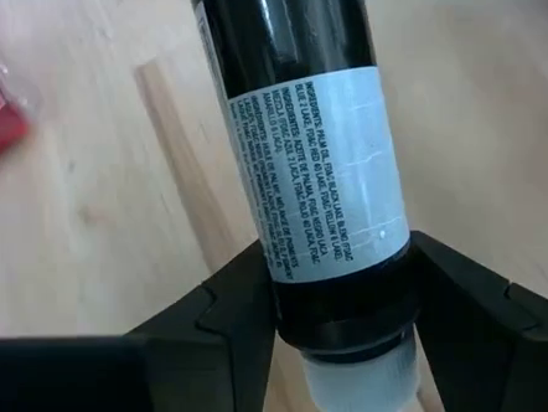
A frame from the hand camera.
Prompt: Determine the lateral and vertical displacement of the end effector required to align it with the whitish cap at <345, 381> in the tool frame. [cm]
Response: 0.4 cm to the left; 1.4 cm down.

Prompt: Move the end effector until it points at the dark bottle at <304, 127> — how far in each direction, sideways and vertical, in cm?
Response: 1.2 cm to the left; 4.0 cm up.

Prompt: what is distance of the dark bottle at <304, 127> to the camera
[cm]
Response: 7.4 cm.

